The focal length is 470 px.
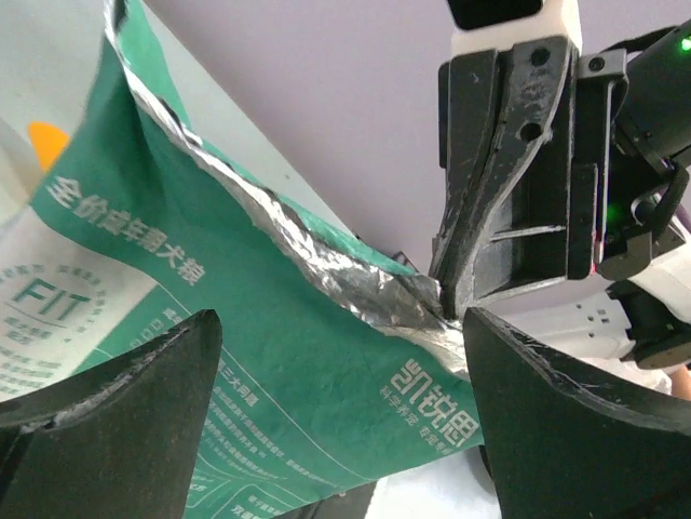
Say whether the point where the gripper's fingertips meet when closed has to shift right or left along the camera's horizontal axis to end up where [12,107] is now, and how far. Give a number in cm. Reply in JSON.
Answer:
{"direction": "left", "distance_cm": 34.0}

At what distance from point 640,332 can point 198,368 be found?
491mm

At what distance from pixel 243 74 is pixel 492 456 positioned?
0.788 m

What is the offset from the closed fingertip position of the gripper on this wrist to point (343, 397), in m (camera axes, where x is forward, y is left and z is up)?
(0.014, -0.001, -0.029)

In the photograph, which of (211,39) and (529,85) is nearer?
(529,85)

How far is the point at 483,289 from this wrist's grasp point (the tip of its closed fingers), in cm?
5.8

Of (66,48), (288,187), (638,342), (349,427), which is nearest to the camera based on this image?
(349,427)

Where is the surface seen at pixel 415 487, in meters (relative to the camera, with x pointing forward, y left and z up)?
(0.586, -0.088, -0.288)

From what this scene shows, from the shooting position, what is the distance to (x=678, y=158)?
26.7 centimetres

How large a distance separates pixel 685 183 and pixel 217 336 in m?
0.295

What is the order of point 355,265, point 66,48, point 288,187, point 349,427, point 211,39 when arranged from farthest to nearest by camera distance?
point 211,39, point 288,187, point 66,48, point 349,427, point 355,265

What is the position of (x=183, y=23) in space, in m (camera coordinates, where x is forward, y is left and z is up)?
(0.781, 0.275, 0.399)

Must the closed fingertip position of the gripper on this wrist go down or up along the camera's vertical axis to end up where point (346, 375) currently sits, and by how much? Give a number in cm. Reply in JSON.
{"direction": "down", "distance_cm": 2.1}

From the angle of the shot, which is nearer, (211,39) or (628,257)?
(628,257)

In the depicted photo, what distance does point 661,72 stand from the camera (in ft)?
0.771

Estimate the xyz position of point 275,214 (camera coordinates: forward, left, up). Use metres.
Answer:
(0.126, 0.019, 0.012)

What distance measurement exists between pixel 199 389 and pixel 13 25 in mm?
603

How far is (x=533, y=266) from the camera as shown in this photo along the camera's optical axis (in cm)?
20.3

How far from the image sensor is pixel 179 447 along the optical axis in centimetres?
11.3

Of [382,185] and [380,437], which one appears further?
[382,185]

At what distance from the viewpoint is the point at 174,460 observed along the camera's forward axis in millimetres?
110

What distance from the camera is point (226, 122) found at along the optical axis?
697mm

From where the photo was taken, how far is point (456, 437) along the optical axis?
169 mm

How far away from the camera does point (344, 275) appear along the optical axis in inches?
5.28

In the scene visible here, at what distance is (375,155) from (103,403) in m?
0.726

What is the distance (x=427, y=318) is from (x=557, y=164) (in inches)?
3.85

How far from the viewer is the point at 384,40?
0.682 meters
